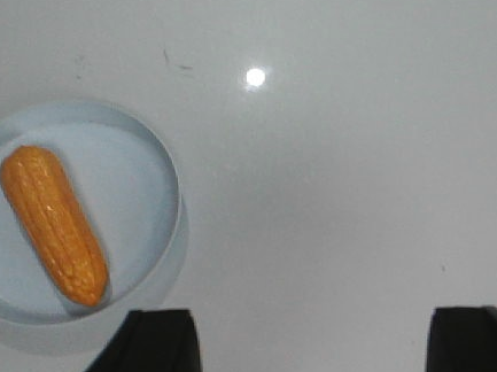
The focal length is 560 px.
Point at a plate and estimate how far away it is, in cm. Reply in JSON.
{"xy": [117, 163], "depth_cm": 46.7}
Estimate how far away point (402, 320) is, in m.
0.43
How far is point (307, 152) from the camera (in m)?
0.47
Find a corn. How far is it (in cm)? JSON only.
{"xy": [36, 186], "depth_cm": 41.6}
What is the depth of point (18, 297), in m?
0.43
